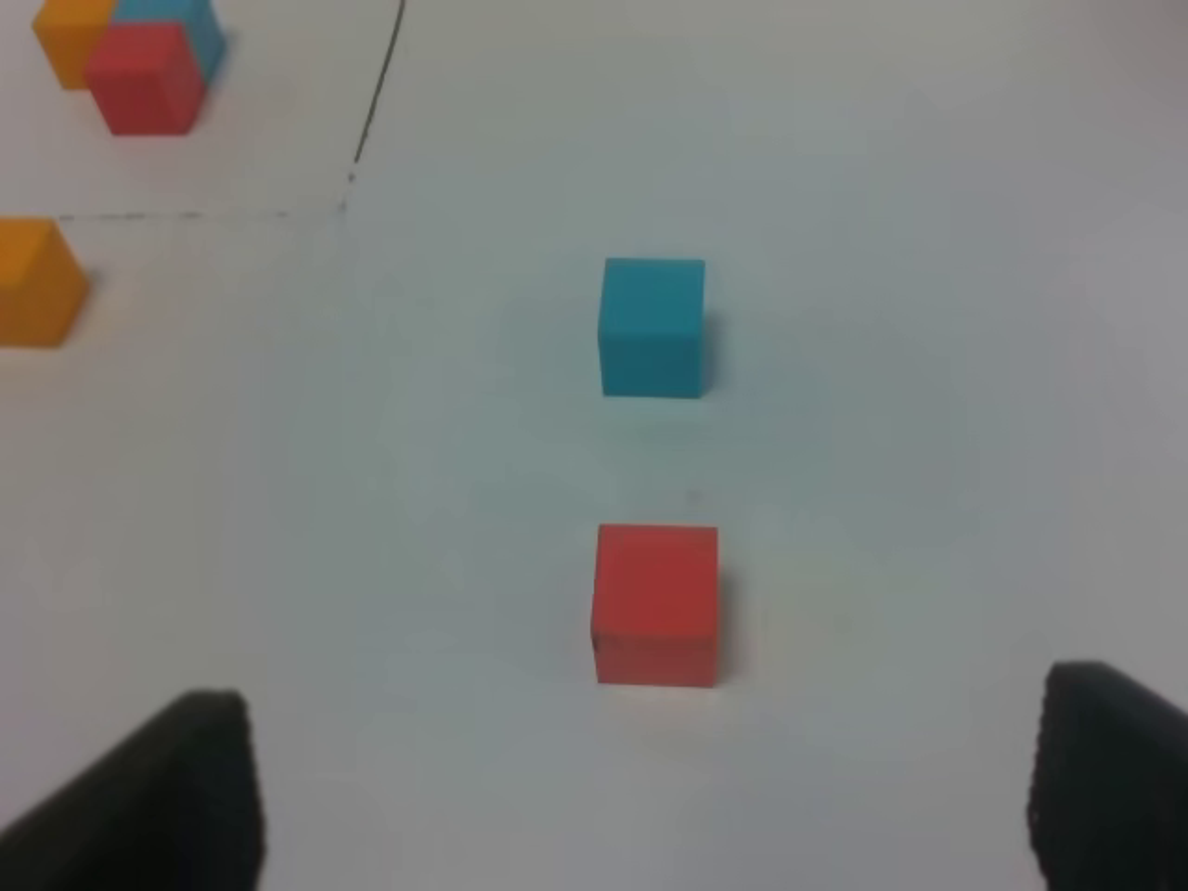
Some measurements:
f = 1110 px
Q1. If the photo is cropped starting at the upper edge, would the red block located at x=654, y=617 be removed before the teal-blue cube located at x=654, y=297?
A1. No.

Q2. If a pointer moved straight across the picture from left to right, would it pass the teal-blue block located at x=208, y=41 before the red block located at x=654, y=617?
A2. Yes.

Q3. If objects in the photo were listed from top to bottom, which of the red block located at x=654, y=617 or the teal-blue block located at x=208, y=41 would come earlier?
A3. The teal-blue block.

Q4. After turning the image a quarter turn counterclockwise, would the orange block located at x=43, y=283 sit above or below the teal-blue cube located at x=654, y=297?
A4. Below.

Q5. If the items were numbered upward starting from the bottom of the picture, which of the teal-blue block located at x=208, y=41 or the orange block located at x=43, y=283 gets the smaller number?
A5. The orange block.

Q6. Trimming a strip off just one side edge, which side, left or right, would you crop to cut out the orange block located at x=43, y=283 but keep the teal-blue cube located at x=654, y=297?
A6. Left.

